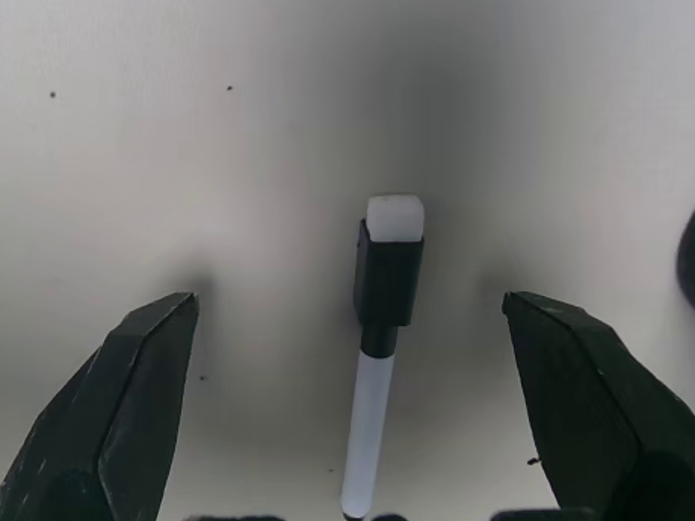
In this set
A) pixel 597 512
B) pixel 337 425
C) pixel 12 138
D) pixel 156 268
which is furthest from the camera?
pixel 337 425

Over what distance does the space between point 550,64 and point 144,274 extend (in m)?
0.094

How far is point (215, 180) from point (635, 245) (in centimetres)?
9.8

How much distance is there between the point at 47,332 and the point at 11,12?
0.236 feet

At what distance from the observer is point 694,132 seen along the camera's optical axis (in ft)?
0.428

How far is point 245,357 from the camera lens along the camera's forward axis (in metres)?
0.146

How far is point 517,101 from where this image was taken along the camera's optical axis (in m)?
0.121

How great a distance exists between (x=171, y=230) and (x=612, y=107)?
3.71 inches

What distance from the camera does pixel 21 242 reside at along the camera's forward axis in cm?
12.1

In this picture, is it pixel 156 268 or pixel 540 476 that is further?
pixel 540 476

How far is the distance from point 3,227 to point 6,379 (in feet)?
0.146

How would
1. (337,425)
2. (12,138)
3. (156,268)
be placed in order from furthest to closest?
(337,425)
(156,268)
(12,138)

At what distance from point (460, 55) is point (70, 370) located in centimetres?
11.5

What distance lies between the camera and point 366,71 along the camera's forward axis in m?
0.113

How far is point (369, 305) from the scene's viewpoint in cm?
13.4

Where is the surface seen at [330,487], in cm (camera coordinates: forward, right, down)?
(17.7, -0.5, 6.8)

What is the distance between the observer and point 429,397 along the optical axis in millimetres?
162

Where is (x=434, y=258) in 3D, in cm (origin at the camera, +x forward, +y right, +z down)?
(13.9, 2.0, 0.0)

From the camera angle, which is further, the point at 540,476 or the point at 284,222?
the point at 540,476

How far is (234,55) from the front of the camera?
108mm

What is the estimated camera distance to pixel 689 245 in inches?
5.73

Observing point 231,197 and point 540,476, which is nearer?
point 231,197

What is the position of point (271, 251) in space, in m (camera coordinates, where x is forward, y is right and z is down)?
(0.131, -0.017, -0.002)
